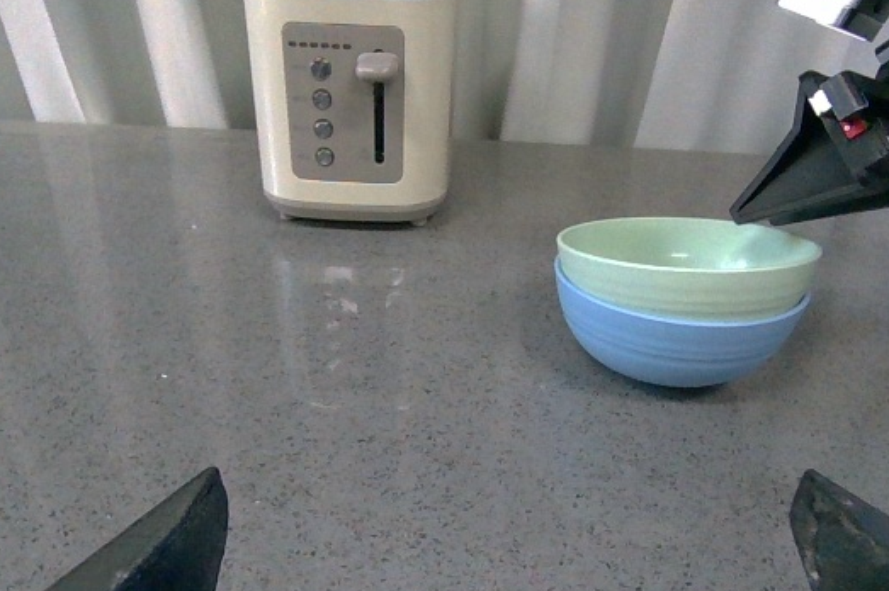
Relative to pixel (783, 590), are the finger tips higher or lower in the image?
Higher.
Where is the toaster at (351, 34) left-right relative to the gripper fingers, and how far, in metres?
0.069 metres to the left.
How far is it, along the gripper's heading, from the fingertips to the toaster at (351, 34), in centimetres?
43.6 centimetres.
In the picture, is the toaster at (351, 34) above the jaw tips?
Yes.
